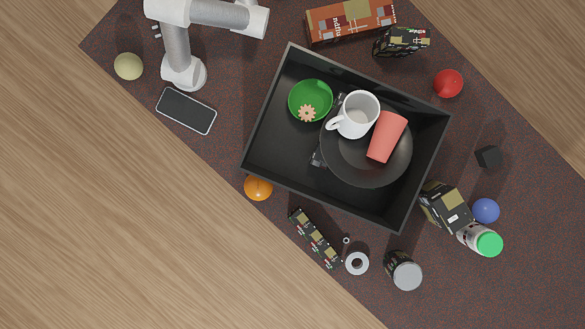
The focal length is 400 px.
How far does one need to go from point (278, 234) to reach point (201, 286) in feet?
1.45

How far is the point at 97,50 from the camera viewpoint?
101.0cm

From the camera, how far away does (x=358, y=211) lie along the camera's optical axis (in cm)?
98.0

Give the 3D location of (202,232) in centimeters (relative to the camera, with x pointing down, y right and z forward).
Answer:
(31.4, -42.0, 185.3)

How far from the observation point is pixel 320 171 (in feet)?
3.47

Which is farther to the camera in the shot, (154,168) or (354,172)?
(154,168)

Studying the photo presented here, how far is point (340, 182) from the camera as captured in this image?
3.486 feet

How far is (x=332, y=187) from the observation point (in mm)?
1063

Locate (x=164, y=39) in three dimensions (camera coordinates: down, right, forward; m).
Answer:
(-0.254, -0.261, 0.811)

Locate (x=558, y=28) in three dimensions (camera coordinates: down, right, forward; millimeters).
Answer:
(-624, 1219, 1827)

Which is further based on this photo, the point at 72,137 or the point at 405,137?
the point at 72,137

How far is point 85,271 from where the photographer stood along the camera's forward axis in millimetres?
1850

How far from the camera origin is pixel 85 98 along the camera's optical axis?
177.7 centimetres

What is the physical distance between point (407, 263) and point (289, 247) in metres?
0.95

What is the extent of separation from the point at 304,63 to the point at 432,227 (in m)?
0.56

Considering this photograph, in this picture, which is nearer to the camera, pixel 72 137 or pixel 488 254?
pixel 488 254

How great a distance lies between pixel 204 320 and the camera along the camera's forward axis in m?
1.89

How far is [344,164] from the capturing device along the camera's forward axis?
921 millimetres

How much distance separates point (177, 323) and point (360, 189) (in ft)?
4.25

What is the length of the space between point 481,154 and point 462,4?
107.4cm

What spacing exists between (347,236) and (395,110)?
36.2 cm
